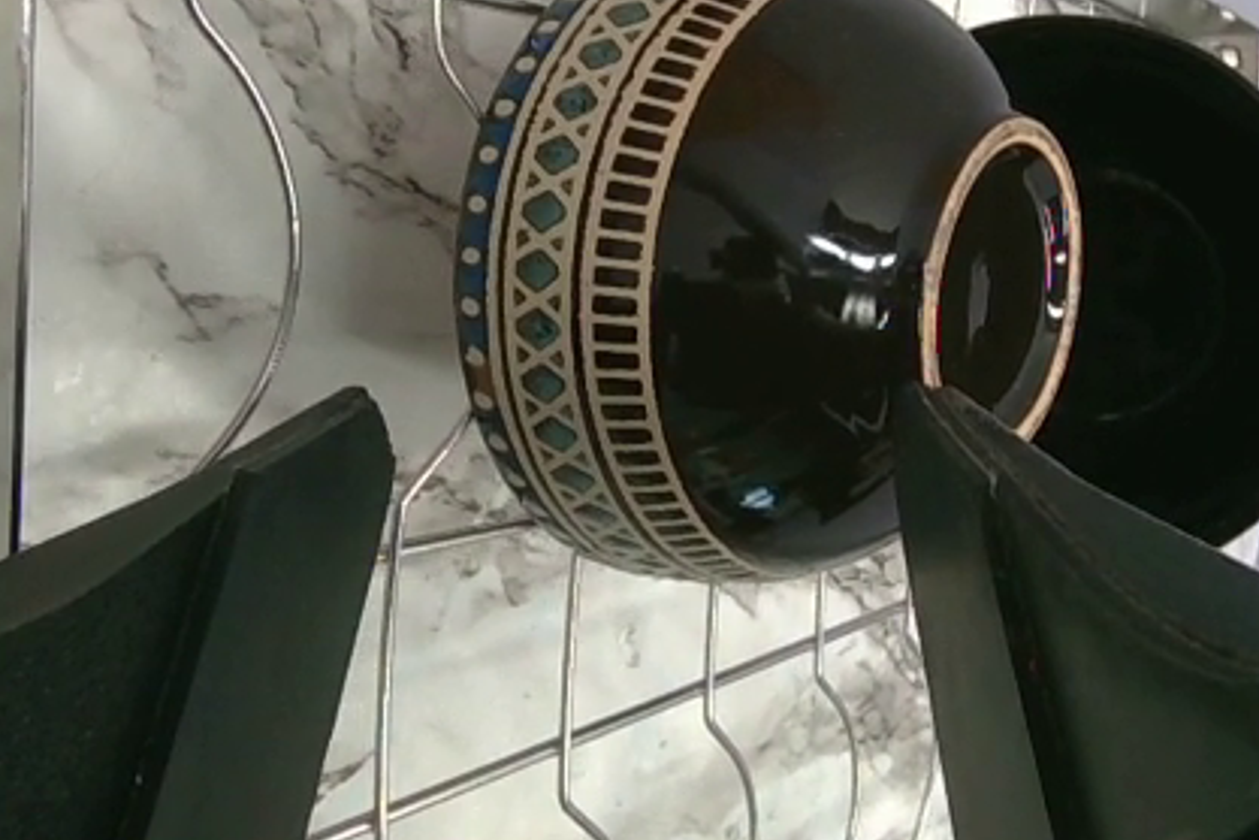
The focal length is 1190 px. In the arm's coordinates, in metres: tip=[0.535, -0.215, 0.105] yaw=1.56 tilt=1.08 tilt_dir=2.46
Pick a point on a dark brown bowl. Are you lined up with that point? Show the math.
Dark brown bowl: pixel (744, 264)
Going straight down, the gripper lands at: (533, 375)
Error right in the image ≈ 0.016 m
Error up in the image ≈ 0.016 m
Image right, in the arm's axes = (cos(yaw), sin(yaw)) = (cos(1.56), sin(1.56)) = (0.011, 1.000)
Image up, in the arm's axes = (-sin(yaw), cos(yaw)) = (-1.000, 0.011)
Move = error right * image right + error up * image up = 0.016 * (0.011, 1.000) + 0.016 * (-1.000, 0.011) = (-0.016, 0.016) m
Goal = tip + move = (0.535, -0.215) + (-0.016, 0.016) = (0.519, -0.199) m
Distance to move = sqrt((-0.016)^2 + 0.016^2) = 0.023 m
Lined up (within 0.02 m)? 0.023 >= 0.02, so no
